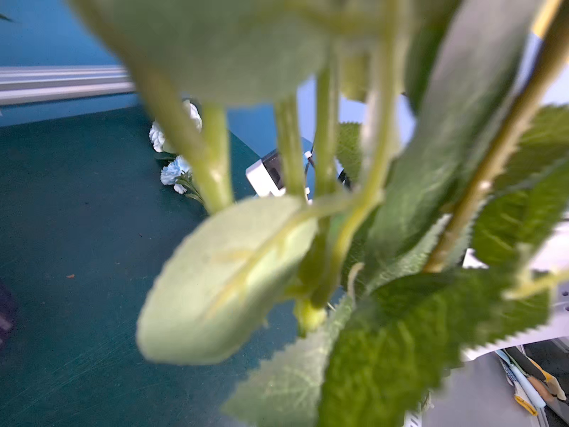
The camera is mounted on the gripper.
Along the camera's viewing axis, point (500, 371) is 59.8 cm out.
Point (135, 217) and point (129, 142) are 16.6 cm apart.
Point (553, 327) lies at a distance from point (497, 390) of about 44.1 cm.
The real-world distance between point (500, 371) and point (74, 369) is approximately 93.3 cm.
